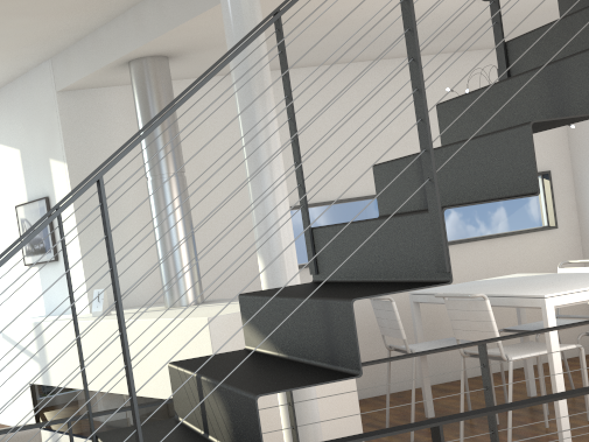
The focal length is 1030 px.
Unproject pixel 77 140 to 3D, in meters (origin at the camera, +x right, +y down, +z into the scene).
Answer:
(-1.32, -0.49, 6.29)

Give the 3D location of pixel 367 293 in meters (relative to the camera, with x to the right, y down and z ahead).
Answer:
(0.17, 0.16, 2.34)

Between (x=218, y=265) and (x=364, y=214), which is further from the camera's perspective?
(x=364, y=214)

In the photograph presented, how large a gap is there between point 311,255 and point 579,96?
36.6 inches

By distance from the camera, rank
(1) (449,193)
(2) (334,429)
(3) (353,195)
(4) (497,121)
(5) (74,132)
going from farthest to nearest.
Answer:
(3) (353,195) > (5) (74,132) > (2) (334,429) > (4) (497,121) > (1) (449,193)

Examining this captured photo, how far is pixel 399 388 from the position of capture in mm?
6874

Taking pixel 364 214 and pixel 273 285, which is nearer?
pixel 273 285

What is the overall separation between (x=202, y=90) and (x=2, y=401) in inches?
120

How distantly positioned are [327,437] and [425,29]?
8.38ft

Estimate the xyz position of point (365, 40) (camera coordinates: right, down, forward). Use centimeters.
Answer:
(41, -105, 612)

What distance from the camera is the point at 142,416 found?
5.12m

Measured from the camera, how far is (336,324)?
2336 mm

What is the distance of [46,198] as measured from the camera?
655 cm

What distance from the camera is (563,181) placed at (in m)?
7.35

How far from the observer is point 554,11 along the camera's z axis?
20.1ft

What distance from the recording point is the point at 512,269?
23.6ft

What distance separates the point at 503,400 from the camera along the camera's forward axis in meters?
6.07

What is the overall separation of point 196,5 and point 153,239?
2.00 meters

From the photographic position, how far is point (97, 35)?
5698 millimetres

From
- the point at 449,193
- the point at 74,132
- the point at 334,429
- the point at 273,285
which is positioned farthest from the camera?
the point at 74,132

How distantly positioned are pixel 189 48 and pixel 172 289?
50.8 inches

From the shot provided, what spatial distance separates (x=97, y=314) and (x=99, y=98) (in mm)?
1397

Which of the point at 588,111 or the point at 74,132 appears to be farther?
the point at 74,132
